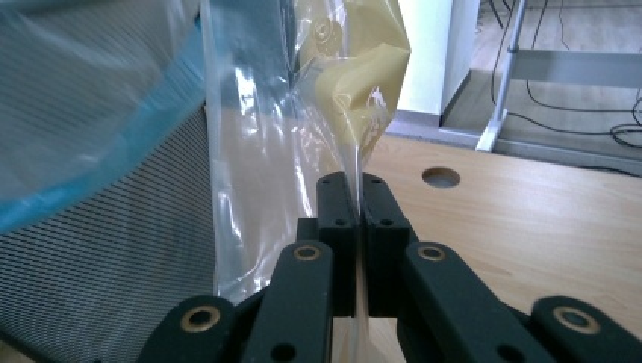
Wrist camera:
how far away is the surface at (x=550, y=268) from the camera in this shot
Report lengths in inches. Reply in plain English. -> Seen from the camera, the surface at (x=550, y=268) lies at a depth of 12 in.
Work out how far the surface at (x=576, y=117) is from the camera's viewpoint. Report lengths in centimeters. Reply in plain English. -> The surface at (x=576, y=117) has a depth from the camera of 173 cm.
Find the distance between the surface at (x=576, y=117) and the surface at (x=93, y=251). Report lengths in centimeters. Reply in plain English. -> The distance from the surface at (x=576, y=117) to the surface at (x=93, y=251) is 218 cm.
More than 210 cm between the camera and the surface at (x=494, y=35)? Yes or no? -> yes
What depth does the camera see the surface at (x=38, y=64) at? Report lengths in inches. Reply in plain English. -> The depth of the surface at (x=38, y=64) is 5 in.
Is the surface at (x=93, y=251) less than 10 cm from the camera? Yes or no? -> no
